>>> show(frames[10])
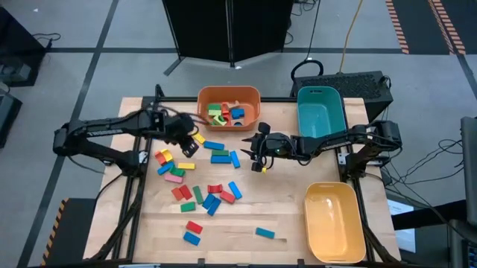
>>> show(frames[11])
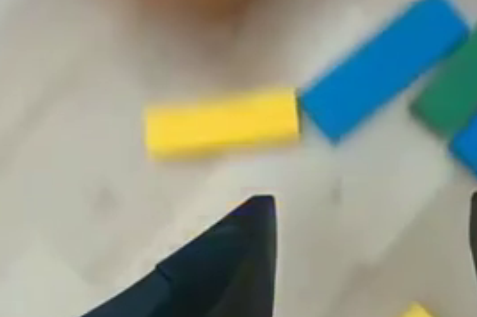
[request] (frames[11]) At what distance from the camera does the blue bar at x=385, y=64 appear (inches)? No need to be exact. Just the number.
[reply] 11
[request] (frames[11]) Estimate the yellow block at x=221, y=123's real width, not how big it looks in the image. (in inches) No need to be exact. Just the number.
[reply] 1
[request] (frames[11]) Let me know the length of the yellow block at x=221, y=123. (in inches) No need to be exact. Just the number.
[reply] 3
